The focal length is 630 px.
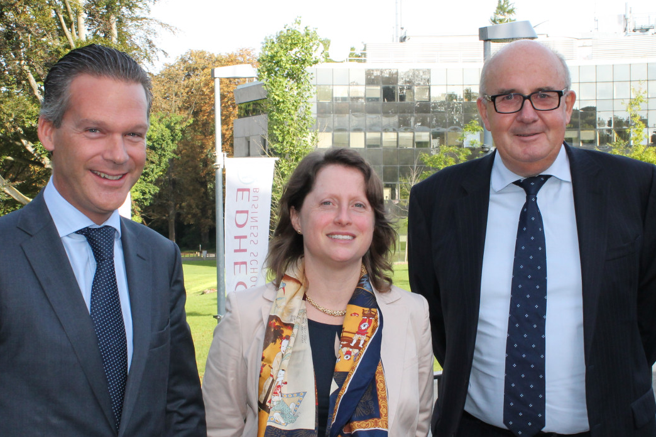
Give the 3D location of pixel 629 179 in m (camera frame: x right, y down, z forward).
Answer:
(1.29, -0.17, 2.71)

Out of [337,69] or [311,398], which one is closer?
[311,398]

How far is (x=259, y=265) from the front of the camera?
917 centimetres

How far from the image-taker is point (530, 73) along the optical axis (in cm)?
280

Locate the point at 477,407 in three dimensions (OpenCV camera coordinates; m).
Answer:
(0.63, 0.80, 2.65)

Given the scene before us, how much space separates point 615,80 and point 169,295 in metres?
45.8

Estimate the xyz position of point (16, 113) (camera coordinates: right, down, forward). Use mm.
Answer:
(-11654, -3929, 23422)

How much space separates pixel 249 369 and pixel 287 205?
29.0 inches

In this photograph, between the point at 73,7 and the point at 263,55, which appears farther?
the point at 263,55

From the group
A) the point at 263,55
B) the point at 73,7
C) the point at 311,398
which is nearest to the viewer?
the point at 311,398

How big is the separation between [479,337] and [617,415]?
602mm

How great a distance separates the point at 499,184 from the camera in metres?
2.87

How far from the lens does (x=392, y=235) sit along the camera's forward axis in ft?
9.62

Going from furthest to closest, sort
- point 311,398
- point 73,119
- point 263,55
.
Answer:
point 263,55 > point 311,398 > point 73,119

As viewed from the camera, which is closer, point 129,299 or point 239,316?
point 129,299

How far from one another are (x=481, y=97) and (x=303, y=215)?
3.39 feet

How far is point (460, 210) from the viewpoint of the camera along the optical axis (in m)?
2.86

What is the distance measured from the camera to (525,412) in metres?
2.48

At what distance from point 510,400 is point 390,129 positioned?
40.8 meters

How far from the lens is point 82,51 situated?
76.2 inches

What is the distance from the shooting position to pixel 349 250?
8.28 feet

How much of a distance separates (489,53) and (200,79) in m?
43.6

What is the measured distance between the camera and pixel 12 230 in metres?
1.77
